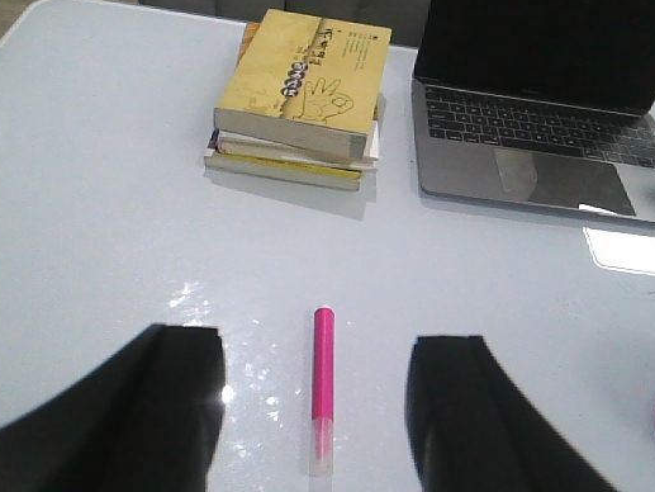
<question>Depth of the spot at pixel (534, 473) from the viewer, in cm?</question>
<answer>7.9 cm</answer>
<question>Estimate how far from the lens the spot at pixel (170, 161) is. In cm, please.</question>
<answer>60.1 cm</answer>
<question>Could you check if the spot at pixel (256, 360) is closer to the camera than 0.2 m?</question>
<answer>no</answer>
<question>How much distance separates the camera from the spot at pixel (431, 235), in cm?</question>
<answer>58.1 cm</answer>
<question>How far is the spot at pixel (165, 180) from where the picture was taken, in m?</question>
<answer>0.582 m</answer>
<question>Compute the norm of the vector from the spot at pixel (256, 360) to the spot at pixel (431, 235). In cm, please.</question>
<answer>21.3 cm</answer>
